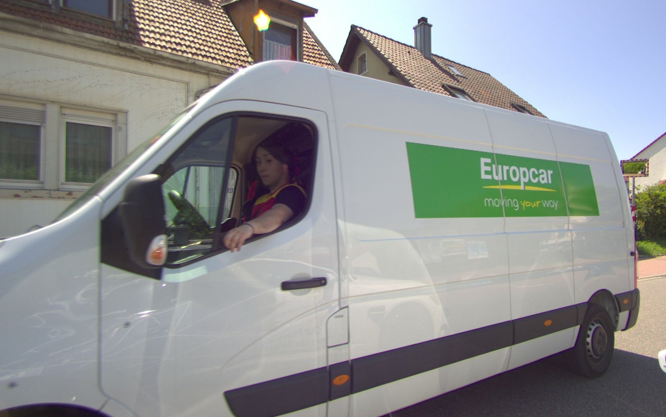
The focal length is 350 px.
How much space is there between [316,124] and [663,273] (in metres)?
13.1

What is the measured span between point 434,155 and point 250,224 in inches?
60.4

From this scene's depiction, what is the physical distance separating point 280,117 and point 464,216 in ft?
4.84

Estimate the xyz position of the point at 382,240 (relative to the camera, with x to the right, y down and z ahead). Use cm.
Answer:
(30, 19, 215)

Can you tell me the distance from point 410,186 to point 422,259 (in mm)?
469

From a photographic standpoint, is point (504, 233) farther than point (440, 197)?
Yes

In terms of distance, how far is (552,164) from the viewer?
3272 mm

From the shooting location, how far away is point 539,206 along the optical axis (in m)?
3.05

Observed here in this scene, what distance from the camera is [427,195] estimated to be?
2412mm

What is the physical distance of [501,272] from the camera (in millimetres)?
2683

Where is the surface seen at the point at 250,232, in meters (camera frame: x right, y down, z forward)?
(-0.35, 0.10, 1.50)

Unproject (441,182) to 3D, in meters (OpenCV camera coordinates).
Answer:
(0.77, -0.18, 2.50)

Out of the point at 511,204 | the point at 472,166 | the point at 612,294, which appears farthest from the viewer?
the point at 612,294

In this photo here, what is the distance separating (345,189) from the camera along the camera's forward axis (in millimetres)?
2514

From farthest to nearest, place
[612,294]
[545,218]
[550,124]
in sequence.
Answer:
1. [612,294]
2. [550,124]
3. [545,218]

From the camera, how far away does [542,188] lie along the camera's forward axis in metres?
3.12

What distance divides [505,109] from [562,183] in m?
0.94

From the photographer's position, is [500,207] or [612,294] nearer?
[500,207]

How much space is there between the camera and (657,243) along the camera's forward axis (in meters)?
15.8

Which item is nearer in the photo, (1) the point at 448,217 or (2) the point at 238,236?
(2) the point at 238,236

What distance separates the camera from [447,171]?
8.34ft

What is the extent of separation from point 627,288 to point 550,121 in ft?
6.56

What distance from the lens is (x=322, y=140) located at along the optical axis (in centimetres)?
236
